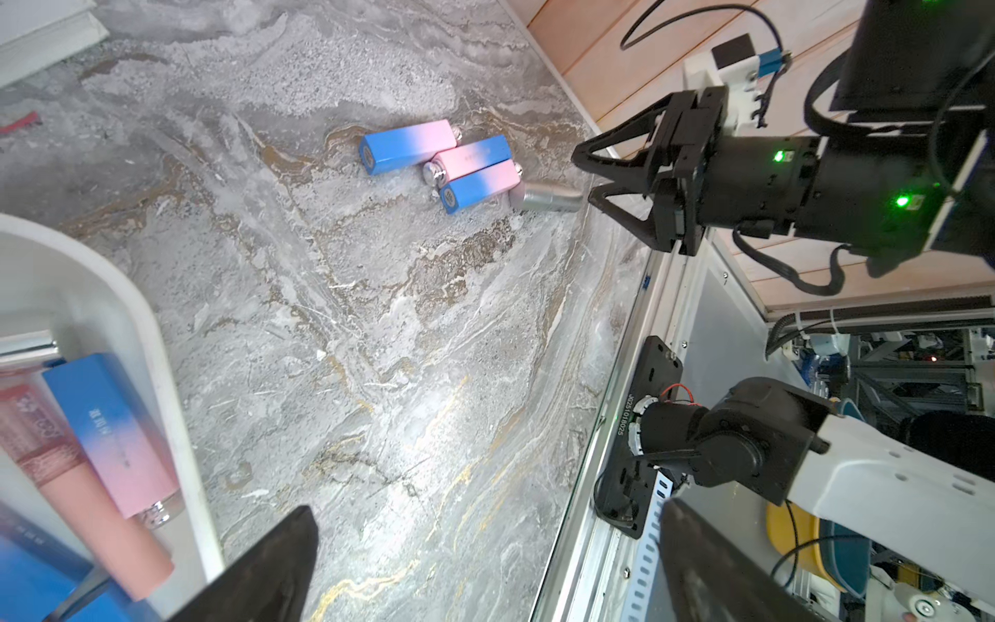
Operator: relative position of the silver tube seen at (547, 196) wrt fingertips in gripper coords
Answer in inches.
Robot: For the jaws to reach the silver tube seen at (547, 196), they need to travel 2 inches right, 1 inch up and 11 inches forward.
